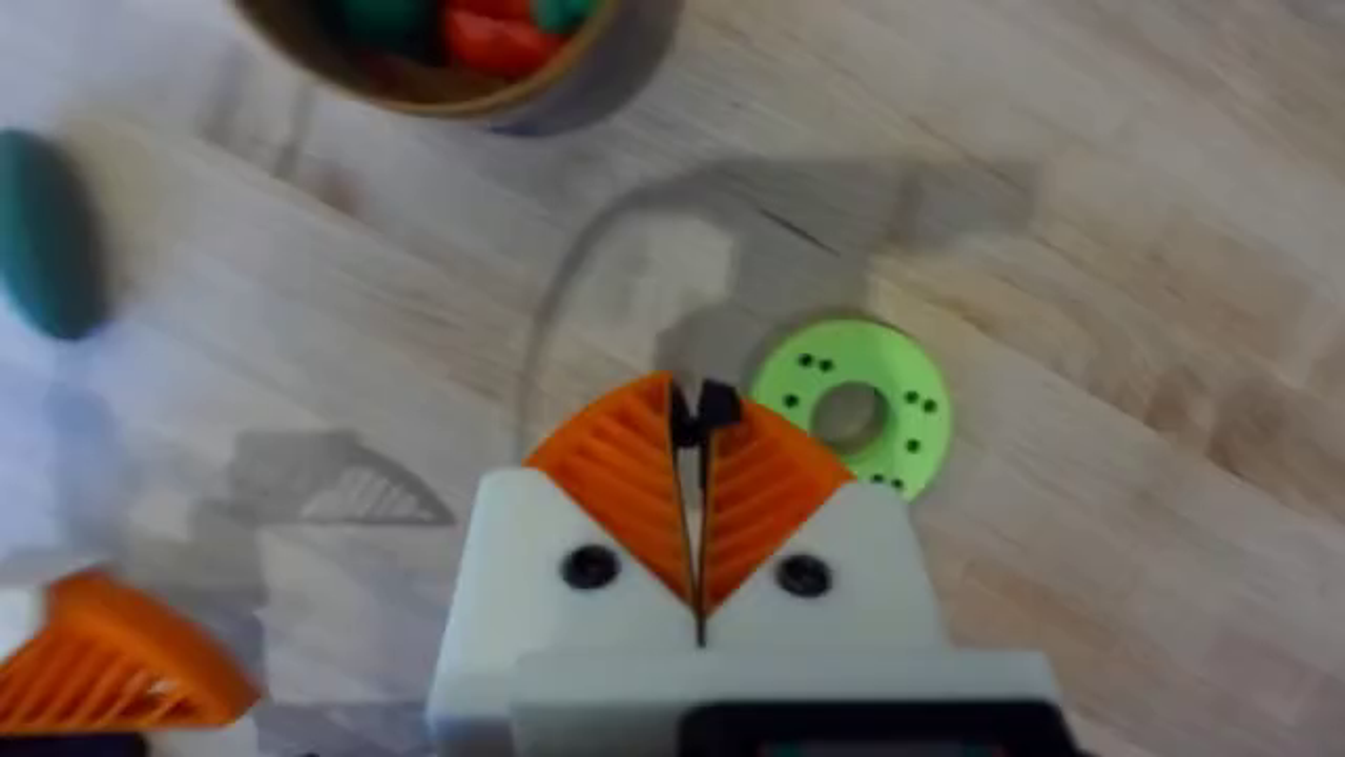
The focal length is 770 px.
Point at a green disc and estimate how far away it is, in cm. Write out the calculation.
Position in the image: (847, 354)
Endpoints: (788, 336), (945, 453)
Span in the image = sqrt((945 - 788)^2 + (453 - 336)^2) = 196 px
True span ≈ 8.6 cm
Distance = focal length * true span / span in the image = 770 * 8.6 / 196 = 33.8 cm
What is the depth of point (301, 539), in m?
0.37
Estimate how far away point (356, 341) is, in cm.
35.3
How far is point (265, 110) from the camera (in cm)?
33.5
